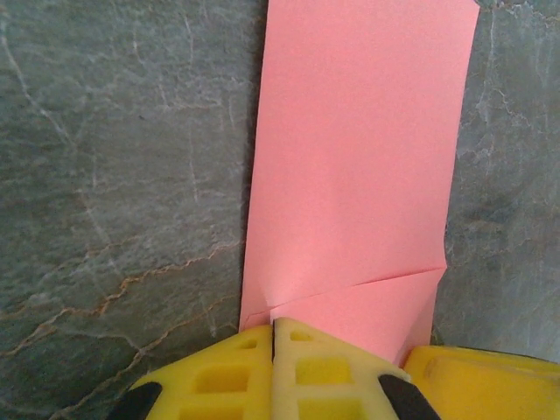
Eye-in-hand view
Operator: Which gripper-frame move puts the fingers right at the paper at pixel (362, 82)?
Robot: Estimate: 2.4 cm to the right, 6.2 cm up and 3.8 cm forward.
